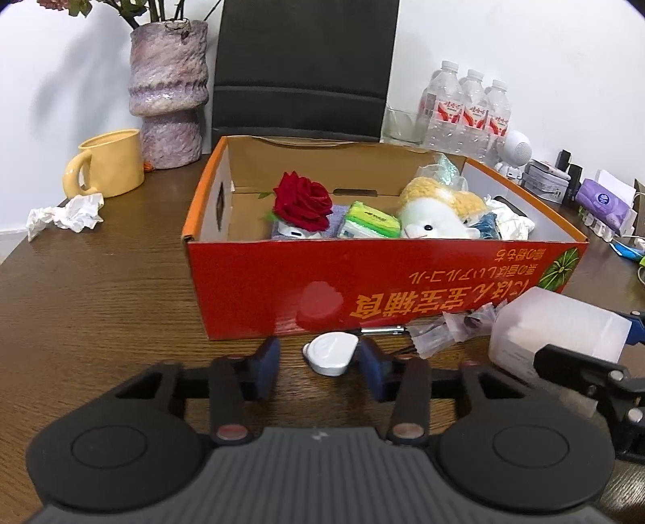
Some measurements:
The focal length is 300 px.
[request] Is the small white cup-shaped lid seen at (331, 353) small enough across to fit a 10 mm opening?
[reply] no
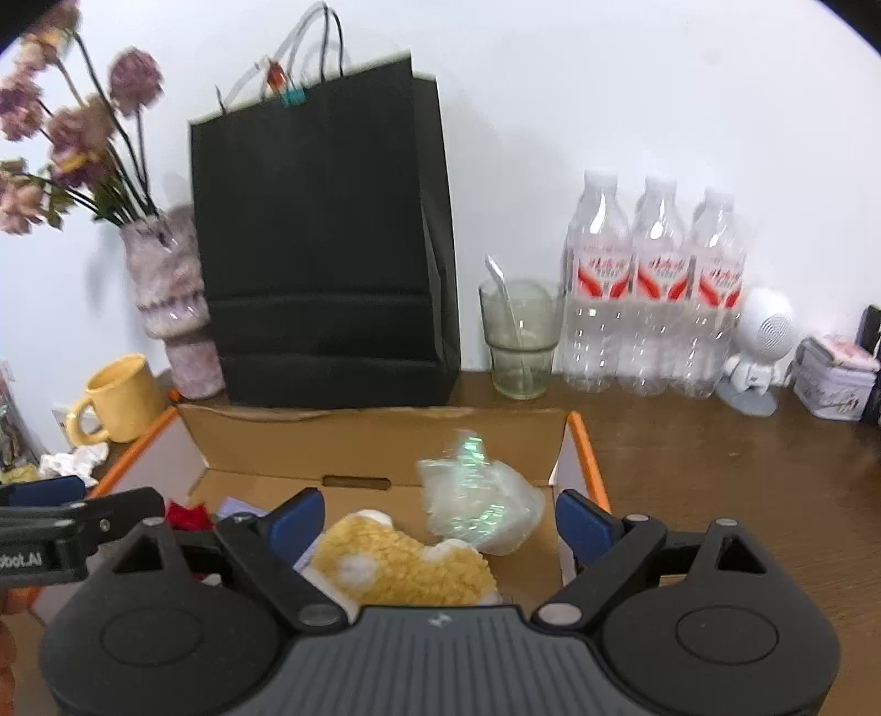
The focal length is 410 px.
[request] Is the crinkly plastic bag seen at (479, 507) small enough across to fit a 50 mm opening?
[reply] no
